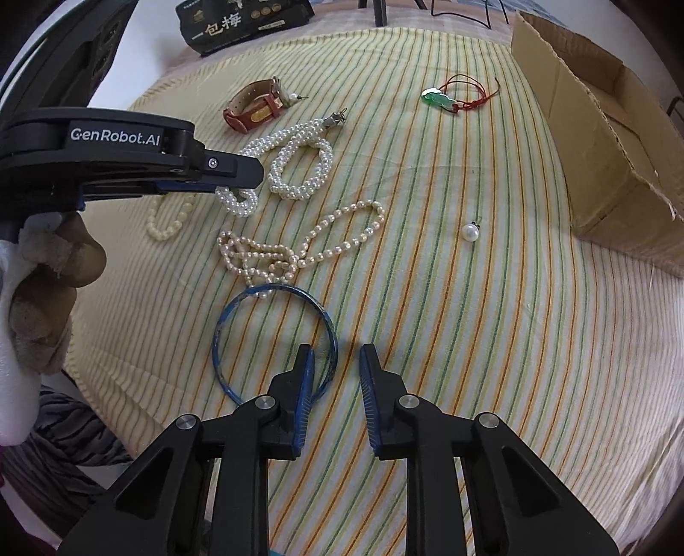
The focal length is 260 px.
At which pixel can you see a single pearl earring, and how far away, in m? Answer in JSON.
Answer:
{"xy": [469, 233], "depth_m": 0.114}

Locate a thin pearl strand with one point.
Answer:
(297,252)

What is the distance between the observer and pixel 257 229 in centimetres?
14.7

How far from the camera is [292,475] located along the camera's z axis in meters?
0.10

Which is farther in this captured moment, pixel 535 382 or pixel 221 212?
pixel 221 212

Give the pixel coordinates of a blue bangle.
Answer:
(273, 337)

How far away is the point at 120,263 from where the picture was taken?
178 millimetres

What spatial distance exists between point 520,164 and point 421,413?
15.1 centimetres

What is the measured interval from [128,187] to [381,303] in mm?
169

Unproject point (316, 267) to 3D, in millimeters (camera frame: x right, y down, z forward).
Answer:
(-10, -8, 131)

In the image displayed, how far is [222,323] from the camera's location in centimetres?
13.6

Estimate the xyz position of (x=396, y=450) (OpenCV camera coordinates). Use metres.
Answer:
(0.017, 0.048, 0.064)

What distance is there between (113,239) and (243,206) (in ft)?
0.58

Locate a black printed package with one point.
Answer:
(243,21)

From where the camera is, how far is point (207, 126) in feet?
0.65

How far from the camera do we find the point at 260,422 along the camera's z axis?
69mm

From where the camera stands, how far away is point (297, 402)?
7.9 cm

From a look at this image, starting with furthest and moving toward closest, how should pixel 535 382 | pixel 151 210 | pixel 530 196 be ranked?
1. pixel 151 210
2. pixel 530 196
3. pixel 535 382

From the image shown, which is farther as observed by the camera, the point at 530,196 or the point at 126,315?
the point at 126,315

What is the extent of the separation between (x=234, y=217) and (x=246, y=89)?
0.14 meters

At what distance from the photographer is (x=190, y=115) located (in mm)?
219
